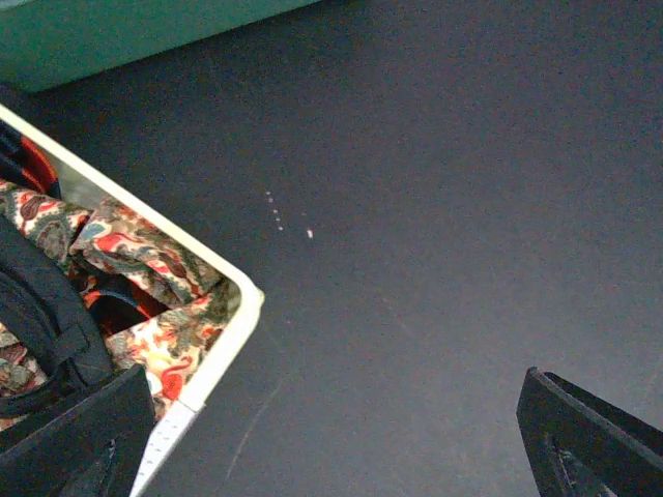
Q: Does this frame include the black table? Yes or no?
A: yes
